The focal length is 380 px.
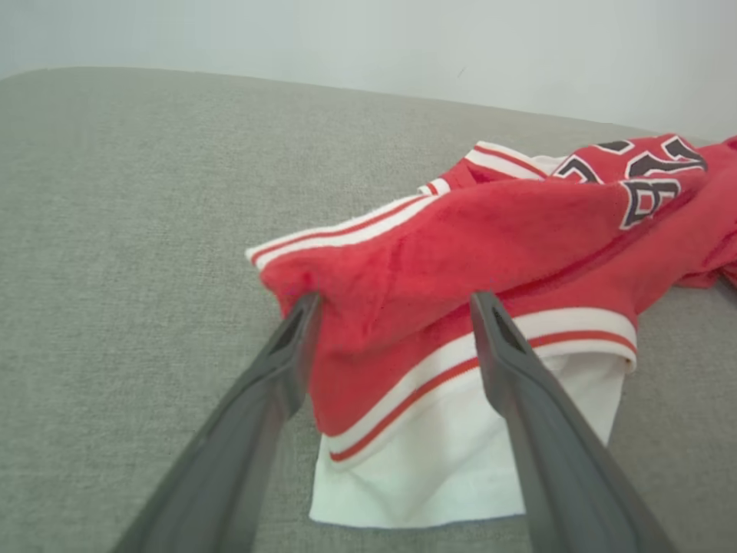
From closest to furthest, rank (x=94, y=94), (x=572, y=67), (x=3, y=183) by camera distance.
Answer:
(x=3, y=183)
(x=94, y=94)
(x=572, y=67)

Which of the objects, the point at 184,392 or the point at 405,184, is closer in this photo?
the point at 184,392

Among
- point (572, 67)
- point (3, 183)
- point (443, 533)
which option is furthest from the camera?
point (572, 67)

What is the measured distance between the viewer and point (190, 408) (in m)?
0.14

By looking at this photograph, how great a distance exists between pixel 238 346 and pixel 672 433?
0.19 metres

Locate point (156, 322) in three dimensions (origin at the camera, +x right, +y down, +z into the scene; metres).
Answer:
(-0.086, 0.019, 0.158)

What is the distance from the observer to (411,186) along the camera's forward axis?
24.0 centimetres

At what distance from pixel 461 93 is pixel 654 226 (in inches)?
18.63

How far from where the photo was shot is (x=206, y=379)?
0.480ft

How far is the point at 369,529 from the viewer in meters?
0.13

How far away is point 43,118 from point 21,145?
41 millimetres

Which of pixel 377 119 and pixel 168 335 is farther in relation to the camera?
pixel 377 119

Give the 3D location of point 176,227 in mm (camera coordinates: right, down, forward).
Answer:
(-96, -25, 194)

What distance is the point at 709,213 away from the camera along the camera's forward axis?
7.42 inches

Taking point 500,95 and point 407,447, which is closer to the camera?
point 407,447

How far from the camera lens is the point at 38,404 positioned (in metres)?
0.13

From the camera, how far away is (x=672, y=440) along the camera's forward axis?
0.498 feet

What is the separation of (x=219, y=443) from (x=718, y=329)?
251 millimetres

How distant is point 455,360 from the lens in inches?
5.21

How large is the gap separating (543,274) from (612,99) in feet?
2.05

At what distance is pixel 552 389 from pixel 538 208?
0.292ft

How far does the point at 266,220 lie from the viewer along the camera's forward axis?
0.20 m

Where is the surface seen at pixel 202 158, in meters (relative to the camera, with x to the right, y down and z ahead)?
(-0.103, -0.073, 0.239)
